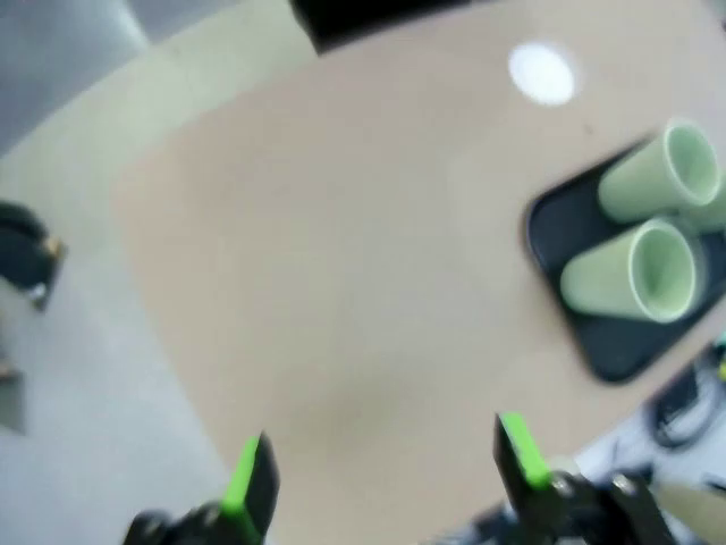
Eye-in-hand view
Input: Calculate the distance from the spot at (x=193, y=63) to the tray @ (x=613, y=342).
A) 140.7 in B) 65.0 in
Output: B)
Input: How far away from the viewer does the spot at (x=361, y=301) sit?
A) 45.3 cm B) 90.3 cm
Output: A)
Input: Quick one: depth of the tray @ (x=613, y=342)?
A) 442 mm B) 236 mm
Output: A)
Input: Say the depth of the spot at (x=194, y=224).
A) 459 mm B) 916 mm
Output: A)
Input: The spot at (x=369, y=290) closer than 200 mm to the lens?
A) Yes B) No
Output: B)
